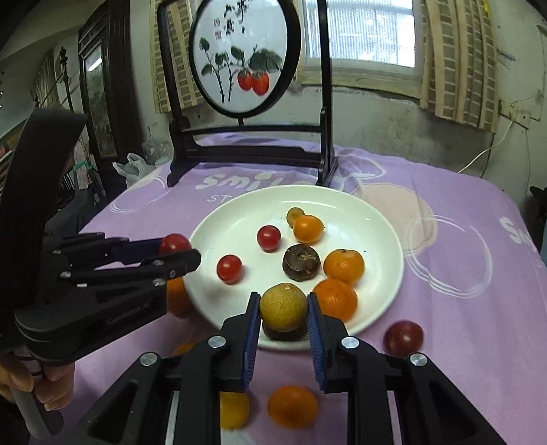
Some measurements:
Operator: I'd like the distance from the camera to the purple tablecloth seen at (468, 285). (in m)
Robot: 0.196m.
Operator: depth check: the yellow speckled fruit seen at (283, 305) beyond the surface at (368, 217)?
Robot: No
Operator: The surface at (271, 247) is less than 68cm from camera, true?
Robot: Yes
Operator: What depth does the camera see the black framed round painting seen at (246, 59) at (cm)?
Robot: It's about 32.2cm away.
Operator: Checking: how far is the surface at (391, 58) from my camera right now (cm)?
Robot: 69.3cm or so.
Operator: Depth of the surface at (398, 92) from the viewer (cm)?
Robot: 72.1cm or so.
